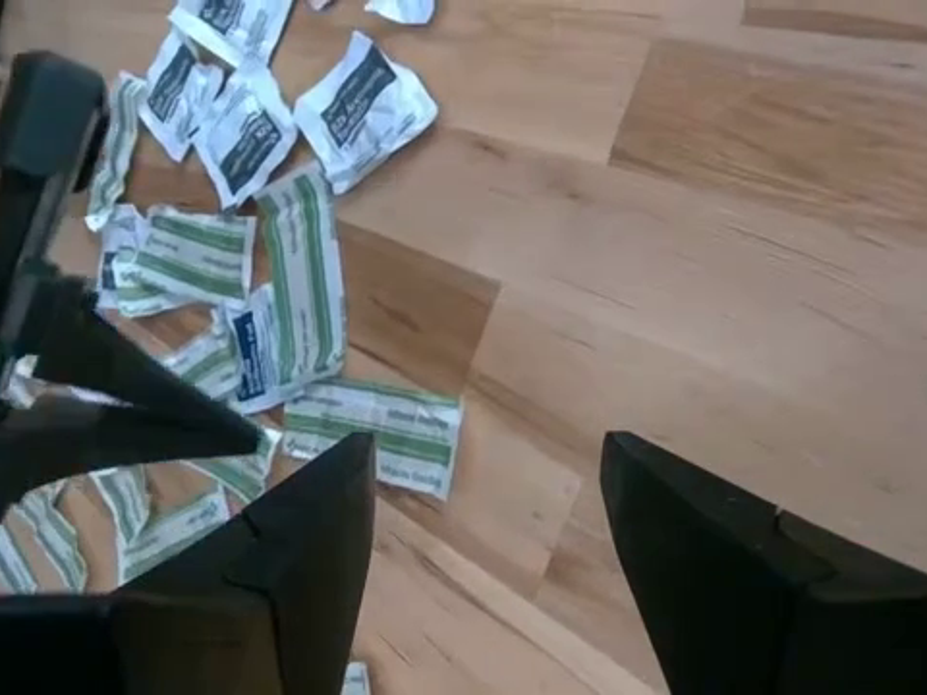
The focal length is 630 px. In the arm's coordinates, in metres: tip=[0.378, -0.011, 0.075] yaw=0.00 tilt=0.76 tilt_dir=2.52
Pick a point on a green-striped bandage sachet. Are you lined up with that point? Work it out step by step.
Green-striped bandage sachet: at (240, 472)
Going straight down, the gripper lands at: (657, 427)
Gap right in the image ≈ -0.172 m
Gap up in the image ≈ -0.026 m
Image right, in the arm's axes = (cos(yaw), sin(yaw)) = (cos(0.00), sin(0.00)) = (1.000, 0.000)
Image up, in the arm's axes = (-sin(yaw), cos(yaw)) = (0.000, 1.000)
Move = gap right × image right + gap up × image up = -0.172 × (1.000, 0.000) + (-0.026) × (0.000, 1.000) = (-0.172, -0.026) m
New position = tip + move = (0.378, -0.011) + (-0.172, -0.026) = (0.206, -0.037) m
Length of the move = √((-0.172)² + (-0.026)²) = 0.174 m
Lined up (within 0.02 m)? 0.174 ≥ 0.02, so no
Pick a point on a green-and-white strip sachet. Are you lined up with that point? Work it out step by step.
Green-and-white strip sachet: at (412, 417)
Going straight down, the gripper lands at: (657, 427)
Gap right in the image ≈ -0.083 m
Gap up in the image ≈ 0.000 m
Image right, in the arm's axes = (cos(yaw), sin(yaw)) = (cos(0.00), sin(0.00)) = (1.000, 0.000)
Image up, in the arm's axes = (-sin(yaw), cos(yaw)) = (0.000, 1.000)
Move = gap right × image right + gap up × image up = -0.083 × (1.000, 0.000) + 0.000 × (0.000, 1.000) = (-0.083, 0.000) m
New position = tip + move = (0.378, -0.011) + (-0.083, 0.000) = (0.295, -0.011) m
Length of the move = √((-0.083)² + 0.000²) = 0.083 m
Lined up (within 0.02 m)? 0.083 ≥ 0.02, so no
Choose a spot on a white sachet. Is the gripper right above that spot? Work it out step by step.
White sachet: at (364, 112)
Going straight down, the gripper lands at: (657, 427)
Gap right in the image ≈ -0.104 m
Gap up in the image ≈ 0.114 m
Image right, in the arm's axes = (cos(yaw), sin(yaw)) = (cos(0.00), sin(0.00)) = (1.000, 0.000)
Image up, in the arm's axes = (-sin(yaw), cos(yaw)) = (0.000, 1.000)
Move = gap right × image right + gap up × image up = -0.104 × (1.000, 0.000) + 0.114 × (0.000, 1.000) = (-0.104, 0.114) m
New position = tip + move = (0.378, -0.011) + (-0.104, 0.114) = (0.274, 0.103) m
Length of the move = √((-0.104)² + 0.114²) = 0.154 m
Lined up (within 0.02 m)? 0.154 ≥ 0.02, so no
